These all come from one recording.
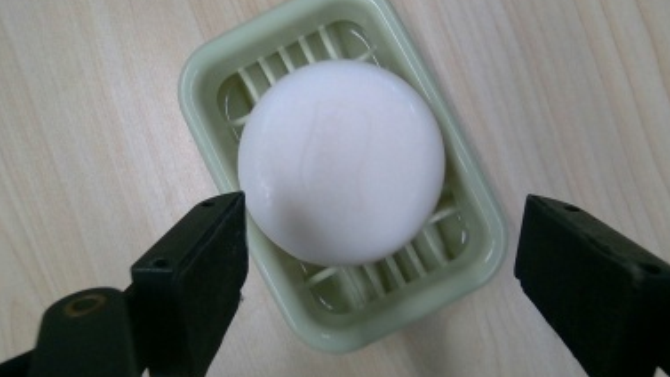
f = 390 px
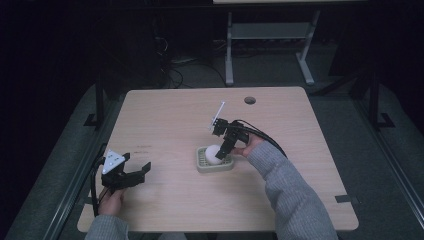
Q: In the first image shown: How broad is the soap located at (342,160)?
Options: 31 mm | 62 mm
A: 62 mm
